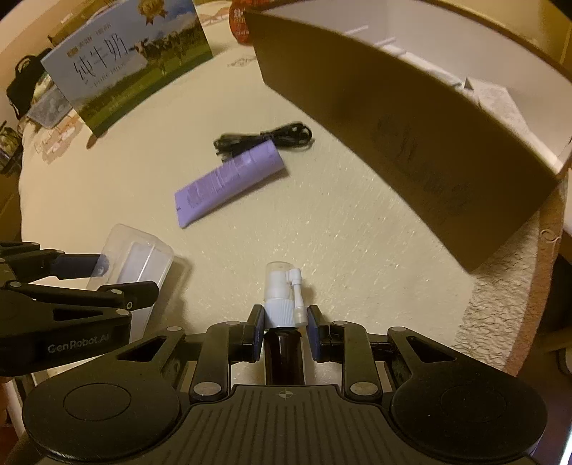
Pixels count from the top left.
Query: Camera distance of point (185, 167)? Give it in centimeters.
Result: The camera is 27.8 cm from point (185, 167).
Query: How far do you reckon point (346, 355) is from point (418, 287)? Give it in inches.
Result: Straight line: 5.2 in.
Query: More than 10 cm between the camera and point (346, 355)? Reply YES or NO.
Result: NO
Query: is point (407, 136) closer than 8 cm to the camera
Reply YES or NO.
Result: NO
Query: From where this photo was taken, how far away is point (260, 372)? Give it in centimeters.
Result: 17.1 cm from the camera.
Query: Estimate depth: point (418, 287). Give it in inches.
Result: It's about 7.0 in away.
